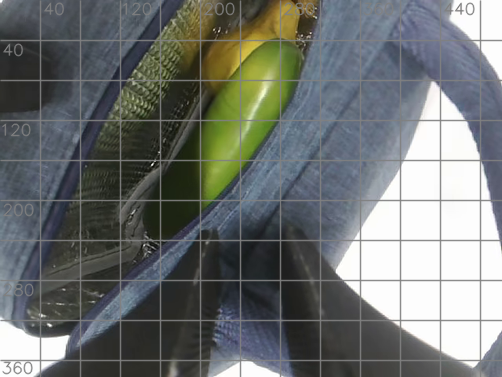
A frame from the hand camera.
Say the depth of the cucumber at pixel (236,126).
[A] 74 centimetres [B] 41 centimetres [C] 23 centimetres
C
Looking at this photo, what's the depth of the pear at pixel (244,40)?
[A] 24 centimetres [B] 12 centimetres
A
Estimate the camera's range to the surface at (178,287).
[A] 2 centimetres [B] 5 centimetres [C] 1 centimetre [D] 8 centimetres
D
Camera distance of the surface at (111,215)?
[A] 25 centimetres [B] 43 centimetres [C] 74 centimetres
A
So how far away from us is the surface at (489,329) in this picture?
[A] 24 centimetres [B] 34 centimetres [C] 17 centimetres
A
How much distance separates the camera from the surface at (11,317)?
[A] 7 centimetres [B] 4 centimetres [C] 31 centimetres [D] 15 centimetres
D
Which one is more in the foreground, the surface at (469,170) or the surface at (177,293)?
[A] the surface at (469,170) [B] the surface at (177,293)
B
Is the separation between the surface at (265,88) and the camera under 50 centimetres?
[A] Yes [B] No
A
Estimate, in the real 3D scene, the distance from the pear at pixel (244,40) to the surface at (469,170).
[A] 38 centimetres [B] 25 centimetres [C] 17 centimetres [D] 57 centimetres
C
